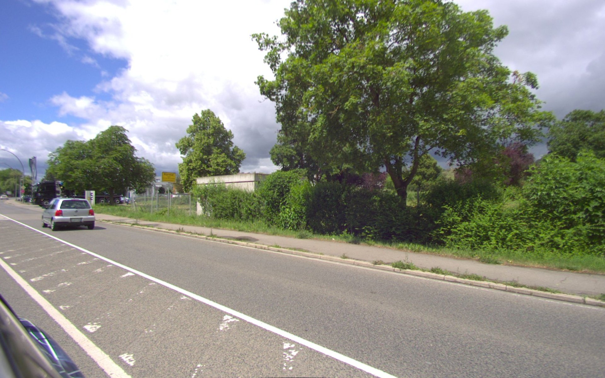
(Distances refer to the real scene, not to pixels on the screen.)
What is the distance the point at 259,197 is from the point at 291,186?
1930 millimetres

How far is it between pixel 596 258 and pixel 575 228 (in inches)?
29.7

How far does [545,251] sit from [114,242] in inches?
493

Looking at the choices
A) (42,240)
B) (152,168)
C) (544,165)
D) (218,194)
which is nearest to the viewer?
(544,165)

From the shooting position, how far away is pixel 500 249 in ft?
27.2

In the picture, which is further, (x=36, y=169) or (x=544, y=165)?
(x=36, y=169)

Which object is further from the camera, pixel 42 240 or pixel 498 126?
pixel 42 240

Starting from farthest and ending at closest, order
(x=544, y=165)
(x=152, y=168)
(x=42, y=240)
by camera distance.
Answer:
(x=152, y=168)
(x=42, y=240)
(x=544, y=165)

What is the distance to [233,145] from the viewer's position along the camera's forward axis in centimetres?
4064

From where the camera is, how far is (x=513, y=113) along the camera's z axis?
33.1 feet

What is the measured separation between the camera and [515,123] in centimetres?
911

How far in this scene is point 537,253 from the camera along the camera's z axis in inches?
307

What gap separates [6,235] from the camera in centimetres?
1218

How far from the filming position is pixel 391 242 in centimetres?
1000

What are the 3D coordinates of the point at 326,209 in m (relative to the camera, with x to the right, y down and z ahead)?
(1.16, 0.84, 12.55)

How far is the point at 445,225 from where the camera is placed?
31.5 ft

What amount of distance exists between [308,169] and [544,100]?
3002cm

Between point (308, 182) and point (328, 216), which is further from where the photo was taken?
point (308, 182)

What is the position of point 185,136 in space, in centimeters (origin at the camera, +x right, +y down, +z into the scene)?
(-1419, -625, 3965)

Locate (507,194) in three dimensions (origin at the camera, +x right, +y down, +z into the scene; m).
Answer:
(6.00, 0.17, 8.98)

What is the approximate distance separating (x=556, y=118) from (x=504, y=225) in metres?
3.94

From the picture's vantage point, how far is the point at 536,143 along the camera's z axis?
939cm

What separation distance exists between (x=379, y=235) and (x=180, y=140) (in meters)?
33.1
